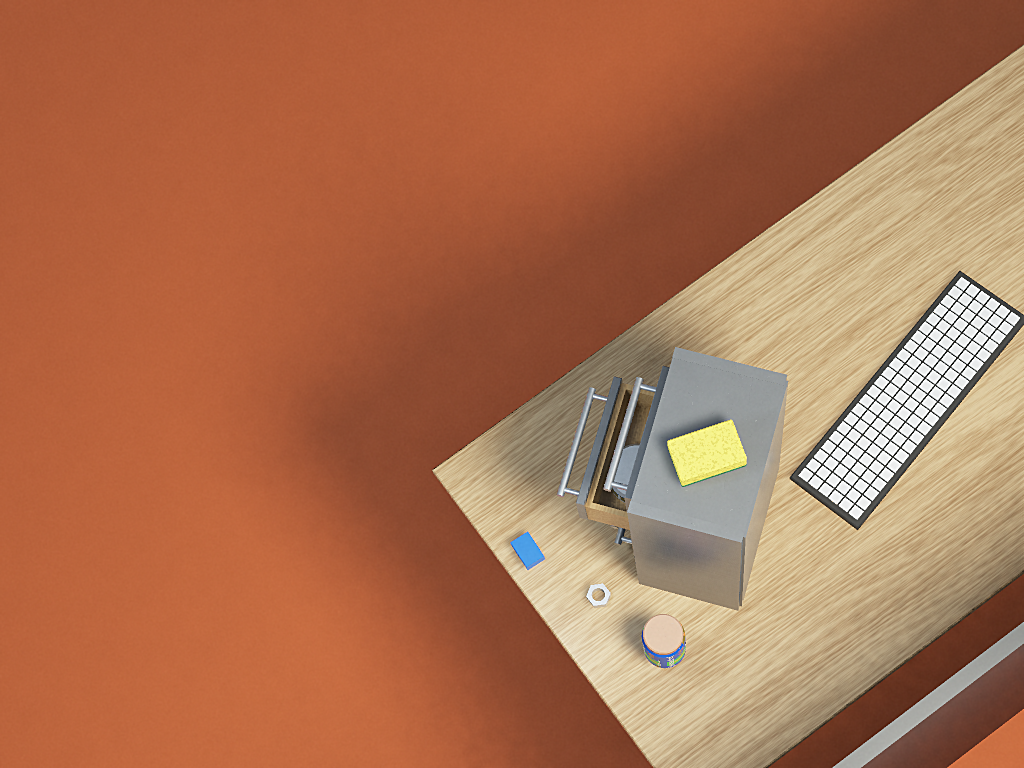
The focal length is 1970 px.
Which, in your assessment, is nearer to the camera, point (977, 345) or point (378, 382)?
point (977, 345)

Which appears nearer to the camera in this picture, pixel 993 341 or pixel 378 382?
pixel 993 341

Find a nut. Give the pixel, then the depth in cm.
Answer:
[595,589], 299.3 cm

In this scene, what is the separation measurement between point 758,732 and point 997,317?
0.748 meters

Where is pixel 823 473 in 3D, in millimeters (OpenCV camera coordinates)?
(476, 137, 3012)

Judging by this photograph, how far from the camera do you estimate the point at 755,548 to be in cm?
293.4

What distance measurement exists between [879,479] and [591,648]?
50.8 cm

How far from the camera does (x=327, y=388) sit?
4.062 meters

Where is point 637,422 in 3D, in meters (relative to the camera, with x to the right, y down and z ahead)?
(0.182, 0.056, 2.856)

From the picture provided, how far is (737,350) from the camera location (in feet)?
10.195

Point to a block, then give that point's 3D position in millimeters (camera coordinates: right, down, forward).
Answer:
(527, 550), at (24, 255, 3012)

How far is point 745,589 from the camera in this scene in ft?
9.676

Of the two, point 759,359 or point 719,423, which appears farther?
point 759,359

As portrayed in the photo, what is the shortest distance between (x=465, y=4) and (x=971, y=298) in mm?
1645

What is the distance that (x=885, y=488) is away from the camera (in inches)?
118.02

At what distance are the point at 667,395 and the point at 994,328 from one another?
26.80 inches

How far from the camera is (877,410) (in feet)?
9.959

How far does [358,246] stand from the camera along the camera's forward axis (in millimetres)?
4159

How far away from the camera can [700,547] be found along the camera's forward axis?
2.672m
